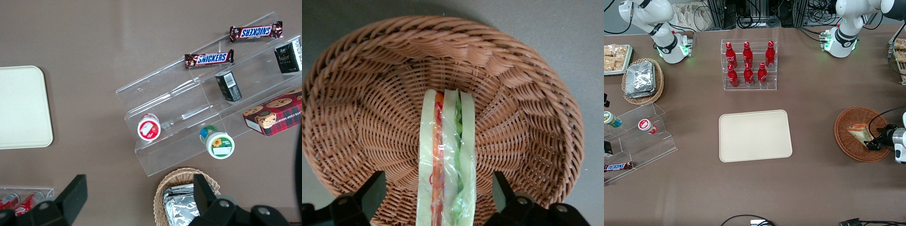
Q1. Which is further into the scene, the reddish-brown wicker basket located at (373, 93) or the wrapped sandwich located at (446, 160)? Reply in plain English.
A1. Seen from the camera, of the reddish-brown wicker basket located at (373, 93) and the wrapped sandwich located at (446, 160) the further one is the reddish-brown wicker basket.

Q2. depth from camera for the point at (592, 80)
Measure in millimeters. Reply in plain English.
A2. The image puts the point at (592, 80) at a depth of 189mm.

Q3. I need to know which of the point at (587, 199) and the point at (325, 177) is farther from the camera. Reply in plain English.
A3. In terms of distance to the camera, between the point at (587, 199) and the point at (325, 177) the larger belongs to the point at (587, 199).

